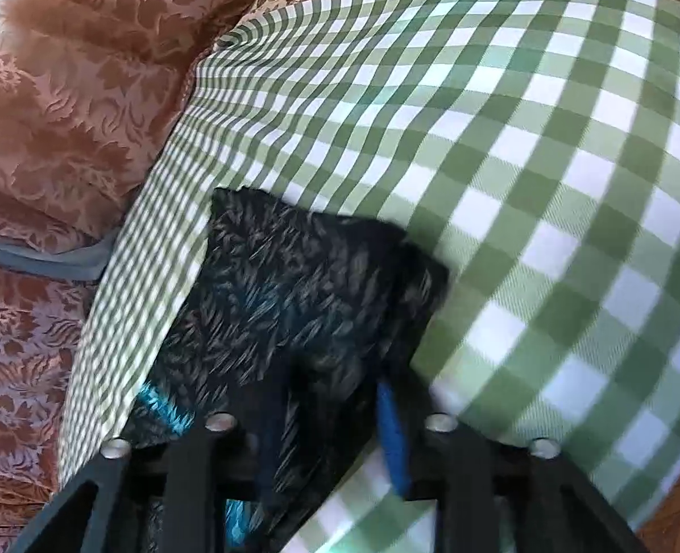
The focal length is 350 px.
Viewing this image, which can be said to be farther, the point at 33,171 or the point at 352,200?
the point at 33,171

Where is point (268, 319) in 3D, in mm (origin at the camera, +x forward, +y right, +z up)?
(152, -32, -19)

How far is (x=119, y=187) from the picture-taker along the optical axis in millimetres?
398

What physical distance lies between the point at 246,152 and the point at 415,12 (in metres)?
0.161

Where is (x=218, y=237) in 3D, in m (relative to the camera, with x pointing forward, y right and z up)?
(0.205, -0.075, 0.024)

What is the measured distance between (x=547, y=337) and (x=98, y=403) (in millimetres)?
467

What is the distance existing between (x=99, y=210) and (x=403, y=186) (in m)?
0.443

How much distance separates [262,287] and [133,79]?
39.2 cm

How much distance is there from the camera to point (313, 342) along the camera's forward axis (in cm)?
12.9

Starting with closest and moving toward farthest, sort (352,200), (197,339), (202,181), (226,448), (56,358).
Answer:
(226,448) → (352,200) → (197,339) → (202,181) → (56,358)

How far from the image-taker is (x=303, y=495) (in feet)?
0.369

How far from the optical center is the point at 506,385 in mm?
91

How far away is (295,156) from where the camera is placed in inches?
8.01

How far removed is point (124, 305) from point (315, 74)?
0.318m

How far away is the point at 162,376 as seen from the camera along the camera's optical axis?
20.1 centimetres

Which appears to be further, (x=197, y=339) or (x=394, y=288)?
(x=197, y=339)

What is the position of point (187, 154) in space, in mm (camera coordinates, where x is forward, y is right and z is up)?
(338, -164, 133)

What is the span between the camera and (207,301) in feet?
0.636

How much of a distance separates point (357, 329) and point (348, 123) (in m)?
0.120

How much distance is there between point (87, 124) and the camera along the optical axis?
1.059 ft

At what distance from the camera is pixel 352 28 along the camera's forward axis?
214 mm

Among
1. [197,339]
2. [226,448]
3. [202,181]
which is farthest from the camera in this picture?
[202,181]

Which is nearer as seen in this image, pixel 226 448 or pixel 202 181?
pixel 226 448
